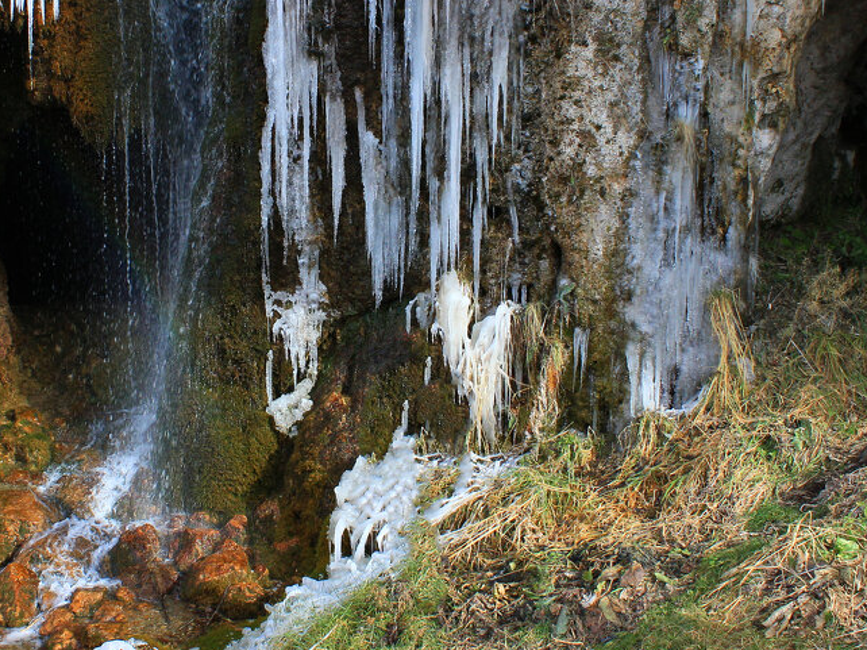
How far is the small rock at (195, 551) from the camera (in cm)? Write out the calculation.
Edges: (174, 562), (219, 531)
Physical size ≈ 30.1 cm
Size in the image = √((219 - 174)² + (562 - 531)²) = 55 px
Focal length ≈ 950 px
Depth = focal length × physical size / size in the image = 950 × 30.1 / 55 = 519.9 cm
